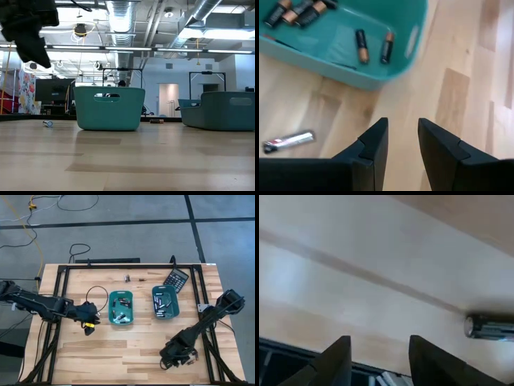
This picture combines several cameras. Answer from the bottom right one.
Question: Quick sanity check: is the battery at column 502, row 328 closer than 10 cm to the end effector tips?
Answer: Yes

